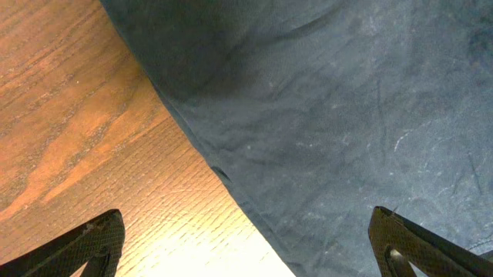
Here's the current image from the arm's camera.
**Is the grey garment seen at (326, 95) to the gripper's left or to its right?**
right

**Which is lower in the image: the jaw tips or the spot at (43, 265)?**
the spot at (43, 265)

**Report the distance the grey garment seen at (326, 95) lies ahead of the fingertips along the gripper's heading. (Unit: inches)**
5.3

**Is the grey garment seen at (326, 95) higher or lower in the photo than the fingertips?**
higher

